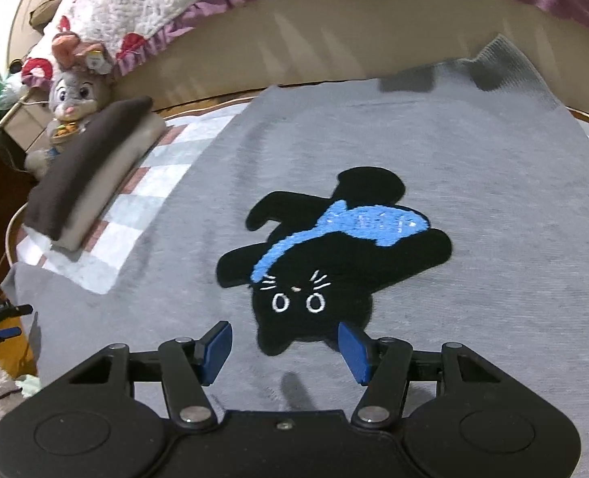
| camera range to the spot at (85,280) | 15 inches. |
| the checked mat near (138,205) distance from lens | 17 inches. |
| farthest of the spot at (408,22) and the spot at (238,11) | The spot at (238,11). |
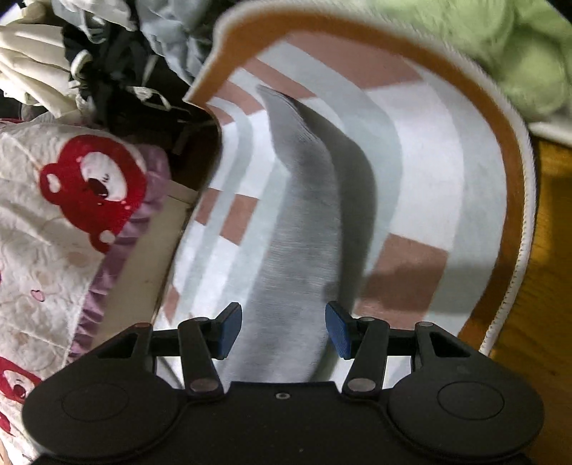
| camera range to the spot at (157,147) | 16 inches. |
| the spot at (458,244) distance from lens | 5 inches. |
| farthest of the spot at (427,356) and the spot at (127,71) | The spot at (127,71). |
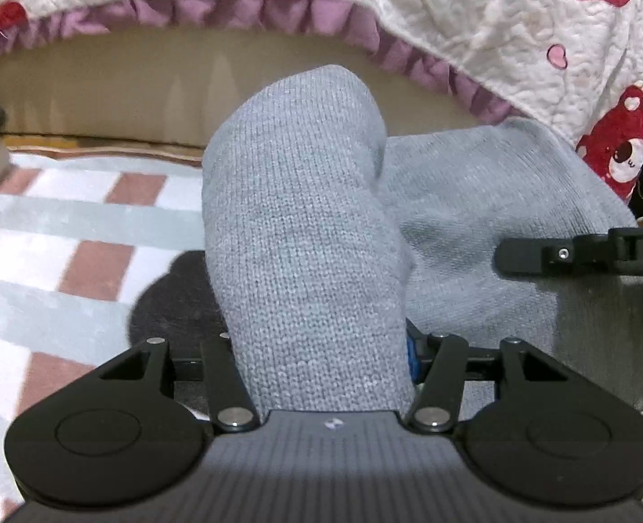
| camera range to the bear-print quilt near (529,21) | 11 inches. |
| the checked mat near (71,241) distance from lens | 11 inches. |
| farthest of the spot at (231,26) and the spot at (194,95) | The spot at (194,95). |
